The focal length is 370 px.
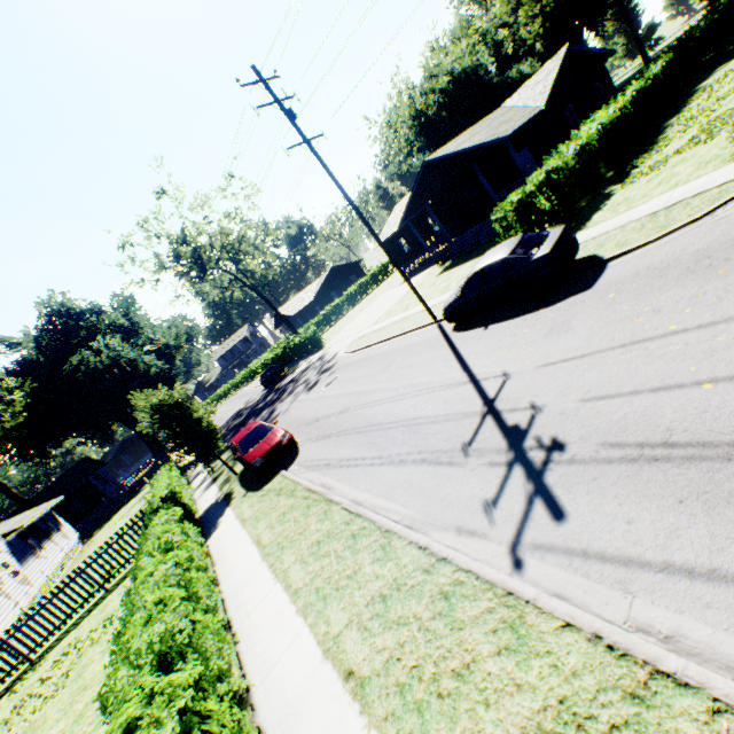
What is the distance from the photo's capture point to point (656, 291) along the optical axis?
721cm

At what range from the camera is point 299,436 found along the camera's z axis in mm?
15695

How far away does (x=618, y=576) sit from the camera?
371 centimetres

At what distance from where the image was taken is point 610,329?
720 cm

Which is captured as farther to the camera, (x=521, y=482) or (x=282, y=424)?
(x=282, y=424)

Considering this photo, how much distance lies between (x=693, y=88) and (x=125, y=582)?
126 ft

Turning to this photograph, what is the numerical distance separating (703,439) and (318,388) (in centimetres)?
1859

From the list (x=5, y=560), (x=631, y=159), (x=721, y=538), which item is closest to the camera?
(x=721, y=538)

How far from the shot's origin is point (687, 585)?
3.30 meters

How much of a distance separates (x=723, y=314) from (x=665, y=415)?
2.20m

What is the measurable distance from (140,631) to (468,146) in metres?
26.0

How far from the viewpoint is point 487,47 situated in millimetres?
58156

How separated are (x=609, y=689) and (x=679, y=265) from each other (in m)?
7.79

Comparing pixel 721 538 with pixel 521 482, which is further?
pixel 521 482

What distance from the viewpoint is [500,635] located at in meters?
3.86

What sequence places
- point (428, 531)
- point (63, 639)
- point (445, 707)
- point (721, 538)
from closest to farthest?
point (721, 538) < point (445, 707) < point (428, 531) < point (63, 639)

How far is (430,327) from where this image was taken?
16.3m

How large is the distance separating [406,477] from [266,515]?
5.19 m

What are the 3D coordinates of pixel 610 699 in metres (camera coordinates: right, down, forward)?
(1.95, 2.66, 2.94)

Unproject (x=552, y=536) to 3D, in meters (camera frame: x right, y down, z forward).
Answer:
(2.28, 2.09, 4.52)

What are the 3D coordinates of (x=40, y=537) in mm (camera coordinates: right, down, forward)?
(-25283, 13197, 28438)

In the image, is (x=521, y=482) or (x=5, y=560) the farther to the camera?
(x=5, y=560)

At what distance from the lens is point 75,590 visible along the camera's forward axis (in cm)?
1540
